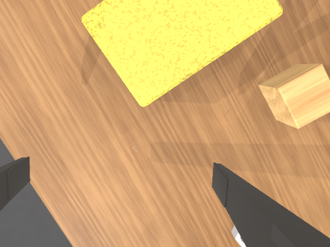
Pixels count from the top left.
1. Based on this photo, what's the distance between the surface at (x=30, y=217) and the sponge @ (x=183, y=13)? Answer in a sentence.
distance from the surface at (x=30, y=217) to the sponge @ (x=183, y=13) is roughly 1.064 m
2. camera to the sponge @ (x=183, y=13) distance pls
Answer in a sentence.
Looking through the camera, the sponge @ (x=183, y=13) is about 0.137 m away.
3. Estimate, in the real 3D scene, the distance from the surface at (x=197, y=38) to the cube @ (x=300, y=94). Answer in a sentence.
The real-world distance between the surface at (x=197, y=38) and the cube @ (x=300, y=94) is approximately 0.069 m.
